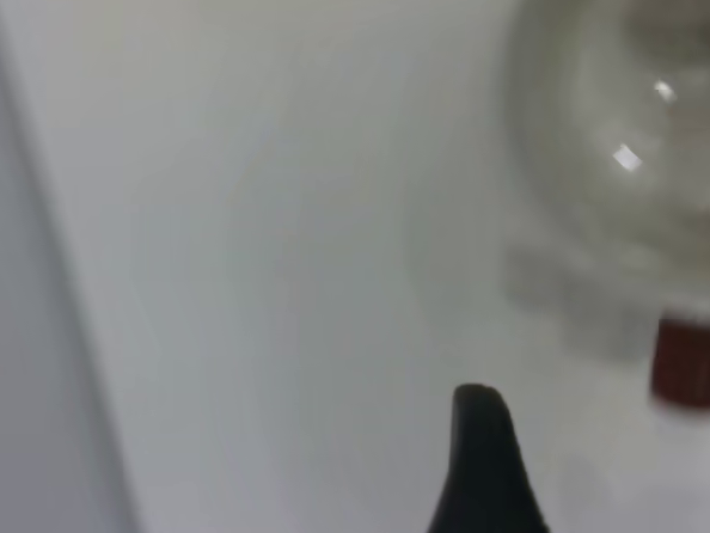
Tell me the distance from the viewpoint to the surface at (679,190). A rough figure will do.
Around 225 millimetres.
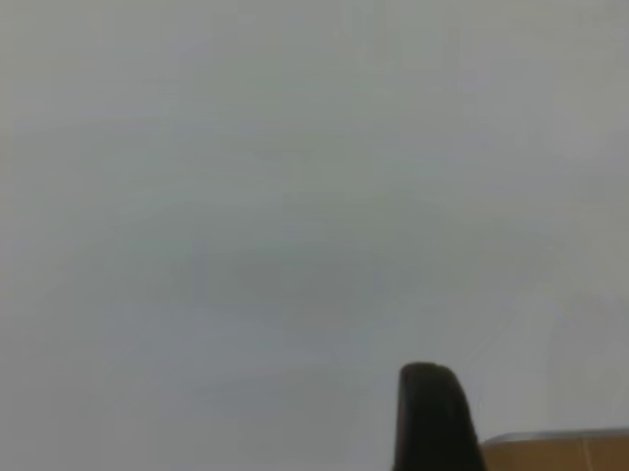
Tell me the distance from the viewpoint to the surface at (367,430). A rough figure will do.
Around 105 millimetres.
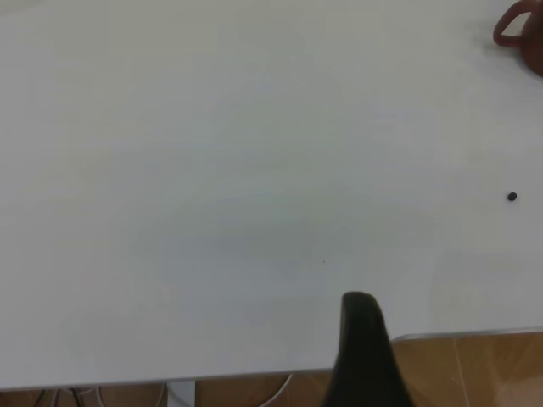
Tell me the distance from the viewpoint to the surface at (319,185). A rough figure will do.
Around 531 millimetres.
